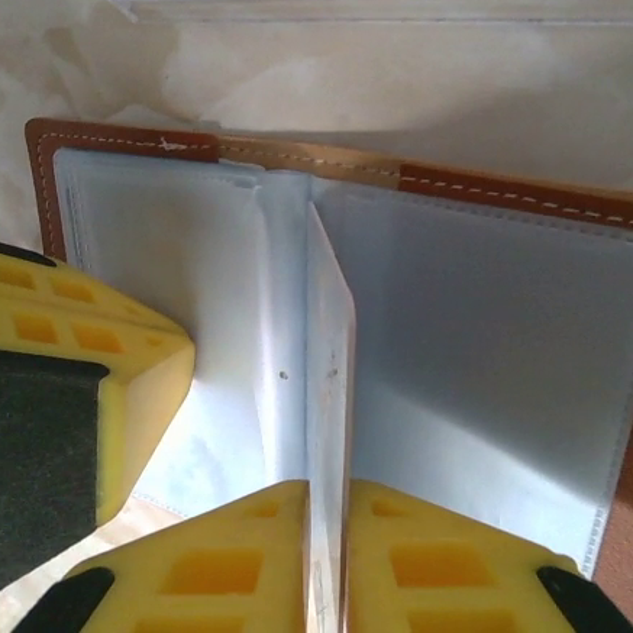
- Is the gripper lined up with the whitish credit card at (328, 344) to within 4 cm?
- Yes.
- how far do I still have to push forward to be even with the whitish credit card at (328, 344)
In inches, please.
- Approx. 0.9 in.
